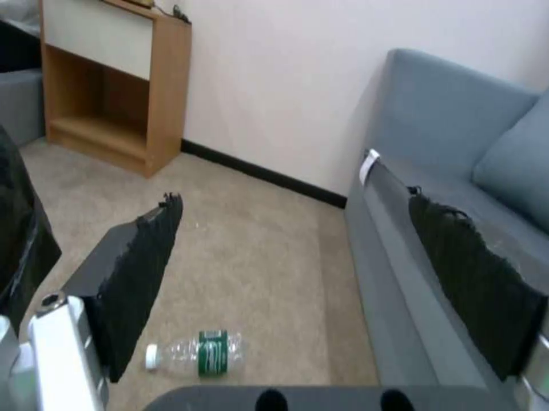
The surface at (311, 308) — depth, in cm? 76.0 cm.
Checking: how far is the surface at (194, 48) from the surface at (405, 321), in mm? 1119 mm.
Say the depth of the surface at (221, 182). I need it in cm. 119.0 cm.
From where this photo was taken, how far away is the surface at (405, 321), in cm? 53.2 cm.
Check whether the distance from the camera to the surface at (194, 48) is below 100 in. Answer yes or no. Yes.
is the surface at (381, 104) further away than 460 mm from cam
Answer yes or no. Yes.
